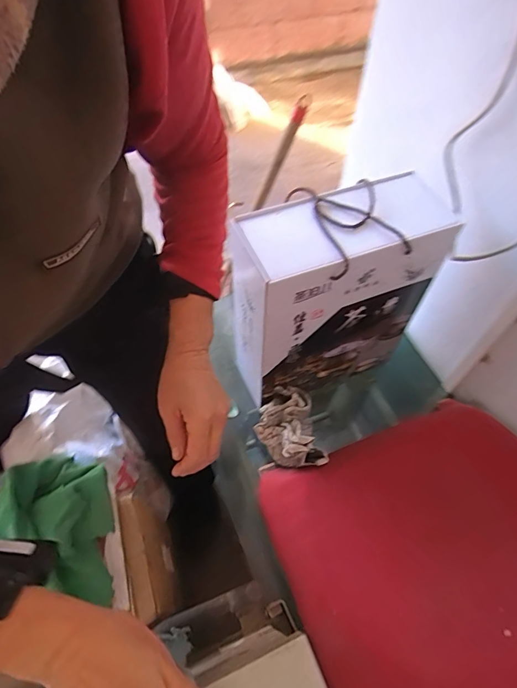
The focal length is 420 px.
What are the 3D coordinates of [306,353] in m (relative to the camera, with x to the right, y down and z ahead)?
(0.079, 0.015, 0.684)

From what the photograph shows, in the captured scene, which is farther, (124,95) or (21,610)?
(21,610)

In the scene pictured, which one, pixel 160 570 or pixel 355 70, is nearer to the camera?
pixel 160 570

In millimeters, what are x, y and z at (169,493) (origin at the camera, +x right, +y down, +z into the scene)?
(-206, 348, 964)

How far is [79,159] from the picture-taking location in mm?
223

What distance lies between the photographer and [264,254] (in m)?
0.526

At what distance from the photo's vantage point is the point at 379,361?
2.772 feet

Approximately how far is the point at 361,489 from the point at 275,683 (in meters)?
0.375

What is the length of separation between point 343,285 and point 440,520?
1.222 ft

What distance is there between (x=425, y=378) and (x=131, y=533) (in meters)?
0.651

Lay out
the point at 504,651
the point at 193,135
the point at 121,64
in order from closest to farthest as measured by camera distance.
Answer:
the point at 121,64
the point at 193,135
the point at 504,651

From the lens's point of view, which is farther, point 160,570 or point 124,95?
point 160,570

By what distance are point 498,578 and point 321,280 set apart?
45.1 centimetres

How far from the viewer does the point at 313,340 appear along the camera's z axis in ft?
2.177

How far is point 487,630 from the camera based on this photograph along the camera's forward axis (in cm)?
50.5

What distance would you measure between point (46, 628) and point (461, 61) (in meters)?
0.819

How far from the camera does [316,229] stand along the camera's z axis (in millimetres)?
561

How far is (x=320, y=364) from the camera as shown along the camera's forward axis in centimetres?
75.6

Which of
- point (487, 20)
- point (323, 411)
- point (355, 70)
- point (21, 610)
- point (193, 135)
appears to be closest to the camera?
point (21, 610)

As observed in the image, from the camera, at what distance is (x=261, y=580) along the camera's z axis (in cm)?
66.7

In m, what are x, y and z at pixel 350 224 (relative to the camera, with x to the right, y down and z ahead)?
(0.126, -0.163, 0.566)

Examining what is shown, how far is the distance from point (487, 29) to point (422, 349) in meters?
0.559

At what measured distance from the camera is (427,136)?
0.707 metres
